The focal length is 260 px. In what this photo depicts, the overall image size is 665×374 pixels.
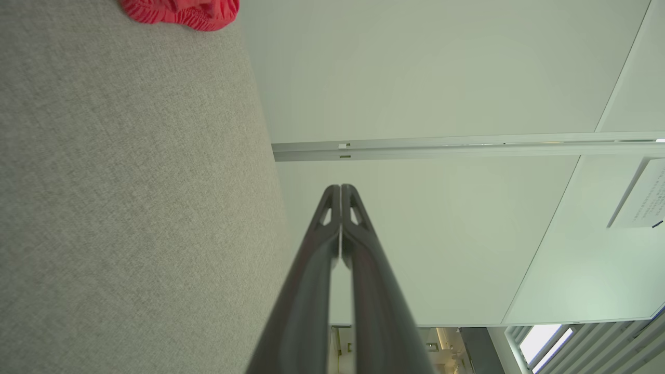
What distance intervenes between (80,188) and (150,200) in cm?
4.6

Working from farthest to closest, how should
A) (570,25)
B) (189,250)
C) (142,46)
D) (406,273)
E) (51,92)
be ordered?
(406,273)
(570,25)
(189,250)
(142,46)
(51,92)

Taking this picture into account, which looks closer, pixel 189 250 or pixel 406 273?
pixel 189 250

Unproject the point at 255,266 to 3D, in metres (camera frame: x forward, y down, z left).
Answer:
(0.337, 0.115, 0.100)

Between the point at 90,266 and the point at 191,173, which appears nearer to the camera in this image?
the point at 90,266

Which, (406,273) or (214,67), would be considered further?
(406,273)

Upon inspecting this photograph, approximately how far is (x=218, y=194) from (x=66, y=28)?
165 mm

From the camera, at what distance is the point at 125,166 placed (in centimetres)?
15.1

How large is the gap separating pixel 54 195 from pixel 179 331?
0.14 meters

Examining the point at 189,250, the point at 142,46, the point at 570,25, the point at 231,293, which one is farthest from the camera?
the point at 570,25

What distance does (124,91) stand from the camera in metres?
0.15

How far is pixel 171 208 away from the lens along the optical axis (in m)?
0.19

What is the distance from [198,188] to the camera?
0.726ft

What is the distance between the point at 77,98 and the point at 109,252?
0.278 feet

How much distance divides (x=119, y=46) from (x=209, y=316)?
0.22 meters

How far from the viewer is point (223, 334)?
25.4 centimetres

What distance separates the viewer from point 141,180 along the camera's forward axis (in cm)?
16.3

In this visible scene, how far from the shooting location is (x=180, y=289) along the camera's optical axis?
197mm

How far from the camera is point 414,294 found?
35.86 inches

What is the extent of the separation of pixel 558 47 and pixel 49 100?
79.5 centimetres

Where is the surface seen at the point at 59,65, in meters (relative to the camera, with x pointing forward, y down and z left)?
(0.114, -0.055, 0.131)

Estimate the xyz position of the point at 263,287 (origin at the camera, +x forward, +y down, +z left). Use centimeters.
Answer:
(36.1, 15.3, 9.7)

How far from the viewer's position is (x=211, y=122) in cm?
24.4
